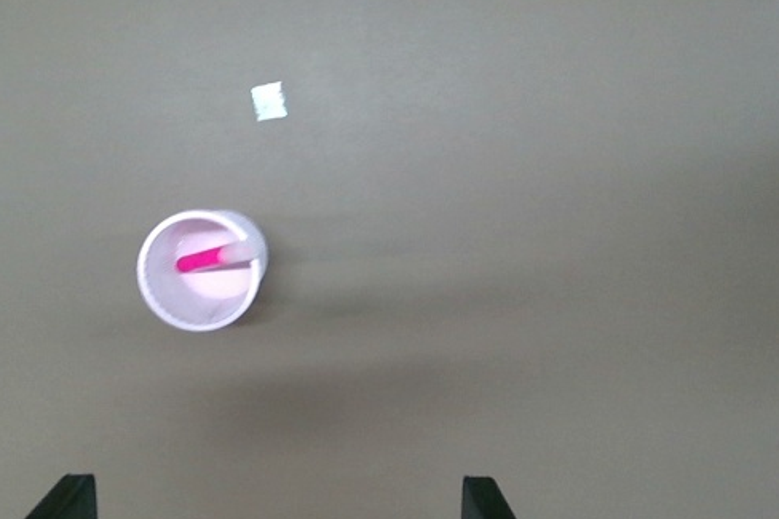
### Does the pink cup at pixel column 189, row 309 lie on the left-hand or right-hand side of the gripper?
Left, no doubt.

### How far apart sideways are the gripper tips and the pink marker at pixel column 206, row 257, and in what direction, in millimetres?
It comes to 87 mm left.

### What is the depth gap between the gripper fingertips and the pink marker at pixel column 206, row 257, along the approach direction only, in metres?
0.363 m or so.

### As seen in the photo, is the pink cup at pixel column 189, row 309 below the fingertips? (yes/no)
No.

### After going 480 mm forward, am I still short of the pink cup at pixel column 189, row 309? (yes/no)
No

